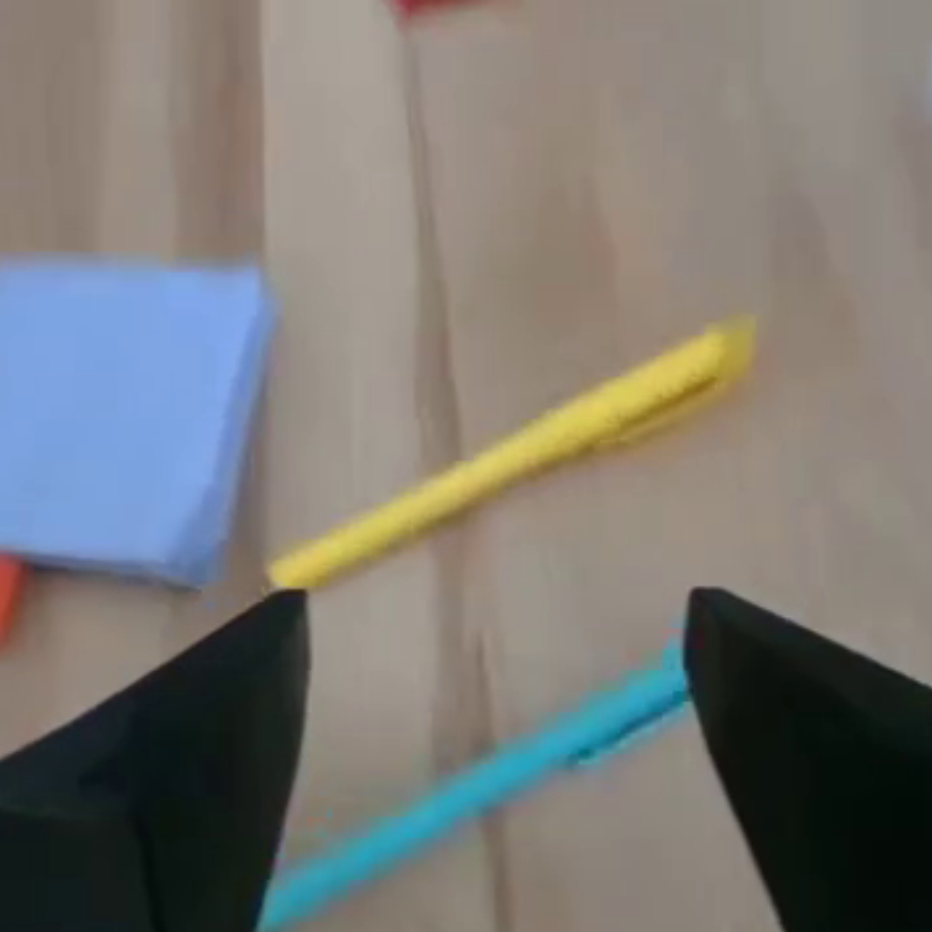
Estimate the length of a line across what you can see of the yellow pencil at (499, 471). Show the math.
Real span ≈ 13.6 cm
Edge pixels: (276, 583), (752, 345)
Span in the image = √((752 − 276)² + (583 − 345)²) = 532 px
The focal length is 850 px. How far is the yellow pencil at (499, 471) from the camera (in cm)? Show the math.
Depth = focal length × real span / span in the image = 850 × 13.6 / 532 = 21.7 cm
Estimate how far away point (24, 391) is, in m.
0.201
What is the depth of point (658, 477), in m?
0.209
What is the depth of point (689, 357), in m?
0.213
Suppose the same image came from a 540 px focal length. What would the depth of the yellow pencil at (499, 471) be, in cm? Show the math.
Depth = focal length × real span / span in the image = 540 × 13.6 / 532 = 13.8 cm
